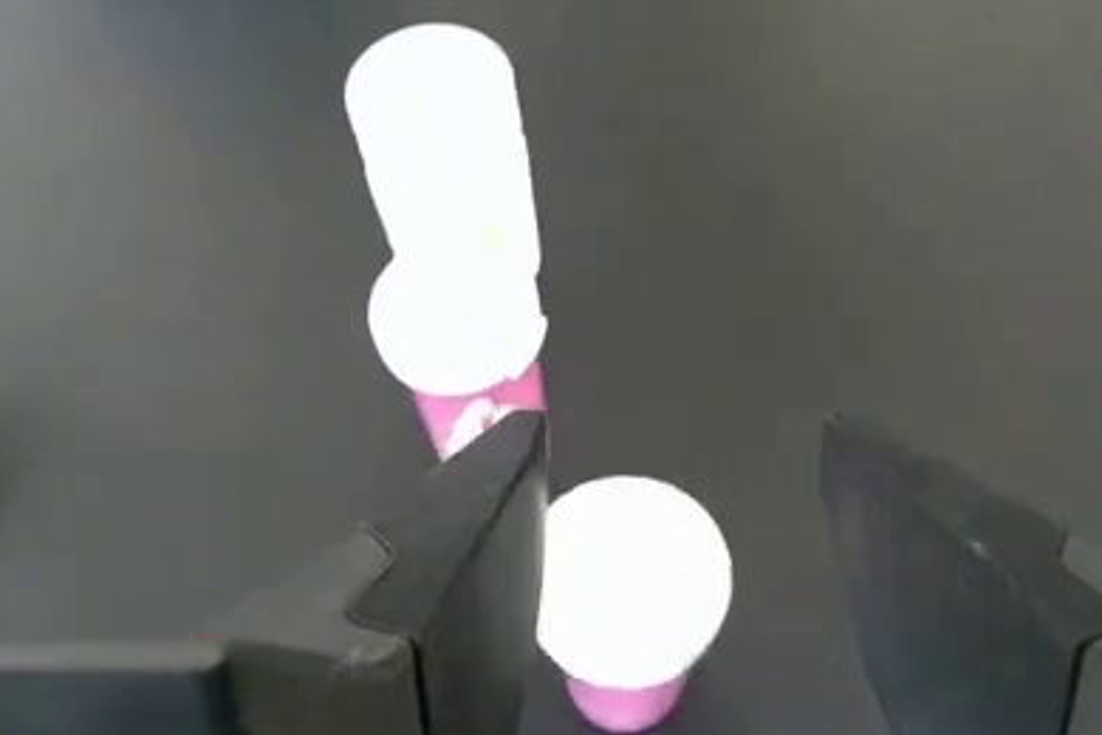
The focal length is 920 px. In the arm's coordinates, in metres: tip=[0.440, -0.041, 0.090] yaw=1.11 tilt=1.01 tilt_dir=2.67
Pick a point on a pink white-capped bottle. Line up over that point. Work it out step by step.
Pink white-capped bottle: pixel (625, 597)
Where the gripper would land: (677, 513)
Error right in the picture ≈ -0.007 m
Error up in the picture ≈ -0.011 m
Picture right, in the arm's axes = (cos(yaw), sin(yaw)) = (cos(1.11), sin(1.11)) = (0.445, 0.896)
Picture up, in the arm's axes = (-sin(yaw), cos(yaw)) = (-0.896, 0.445)
Move = error right × picture right + error up × picture up = -0.007 × (0.445, 0.896) + (-0.011) × (-0.896, 0.445) = (0.007, -0.011) m
Target = tip + move = (0.440, -0.041) + (0.007, -0.011) = (0.447, -0.052) m
Length of the move = √(0.007² + (-0.011)²) = 0.013 m
Lined up before moving (within 0.02 m)? 0.013 < 0.02, so yes
